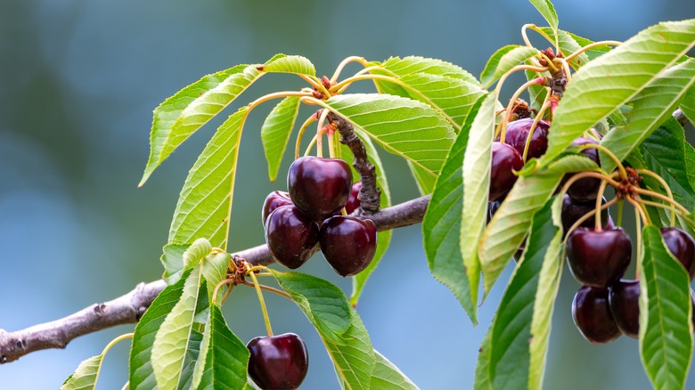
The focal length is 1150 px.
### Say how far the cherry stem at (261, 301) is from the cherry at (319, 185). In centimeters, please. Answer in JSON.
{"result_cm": 5.6}

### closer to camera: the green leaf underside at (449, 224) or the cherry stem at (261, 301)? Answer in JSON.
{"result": "green leaf underside"}

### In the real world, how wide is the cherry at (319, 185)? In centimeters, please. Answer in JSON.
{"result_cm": 2.5}

